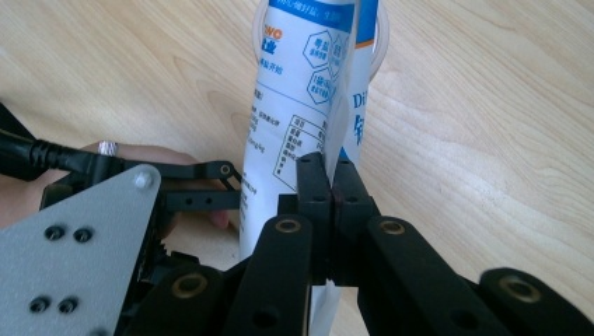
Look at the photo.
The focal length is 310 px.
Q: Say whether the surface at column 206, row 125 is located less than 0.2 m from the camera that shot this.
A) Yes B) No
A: B)
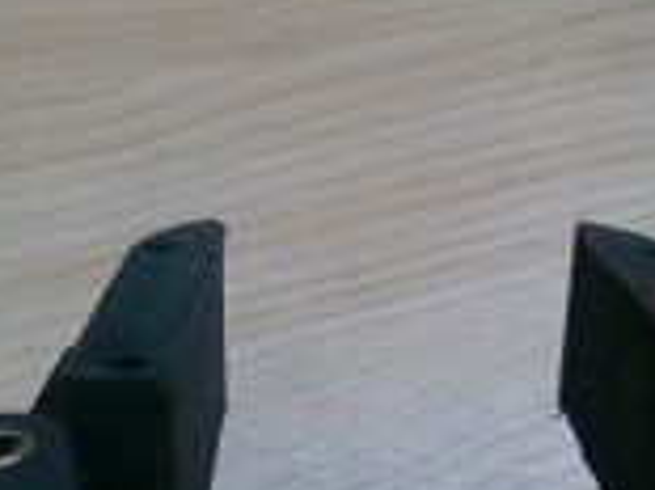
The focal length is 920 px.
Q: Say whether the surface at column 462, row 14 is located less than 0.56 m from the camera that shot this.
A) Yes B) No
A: A)
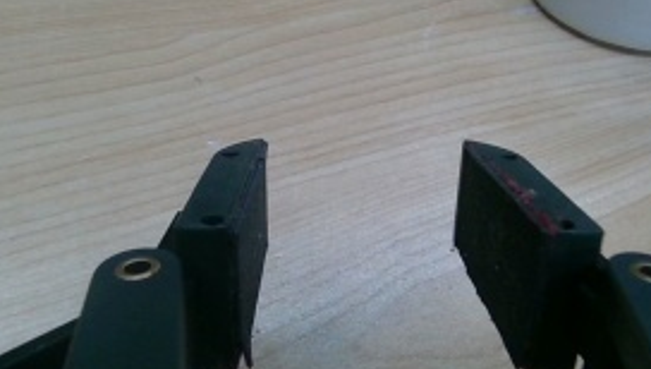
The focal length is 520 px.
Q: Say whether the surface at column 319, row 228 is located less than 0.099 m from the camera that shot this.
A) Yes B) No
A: B)
